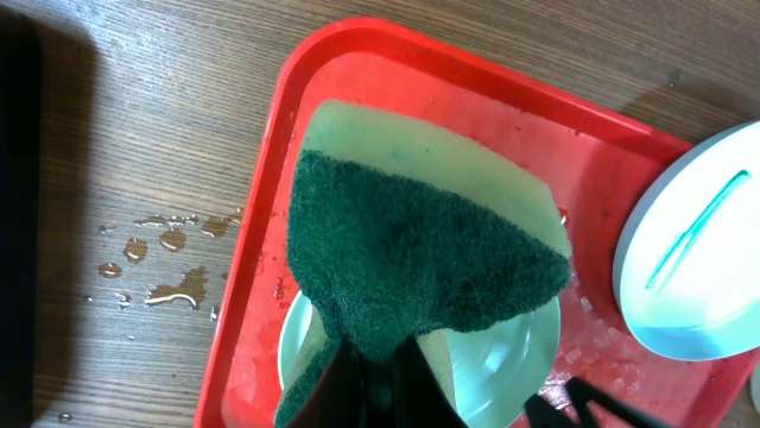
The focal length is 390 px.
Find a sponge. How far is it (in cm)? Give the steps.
Pixel: (429, 244)
Edge pixels: (289, 216), (566, 280)
Apparent size = √((566 - 289)² + (280 - 216)²) = 284 px
True size ≈ 6.3 cm
Distance from the camera = focal length · true size / apparent size = 390 · 6.3 / 284 = 8.7 cm
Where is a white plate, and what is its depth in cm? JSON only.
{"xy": [686, 256], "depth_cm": 27.3}
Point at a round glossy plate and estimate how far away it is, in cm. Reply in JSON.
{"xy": [502, 356], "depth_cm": 26.8}
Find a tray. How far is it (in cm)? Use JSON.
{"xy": [365, 61], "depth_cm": 21.1}
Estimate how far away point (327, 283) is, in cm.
8.2
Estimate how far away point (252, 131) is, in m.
0.215
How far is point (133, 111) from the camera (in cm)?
20.2
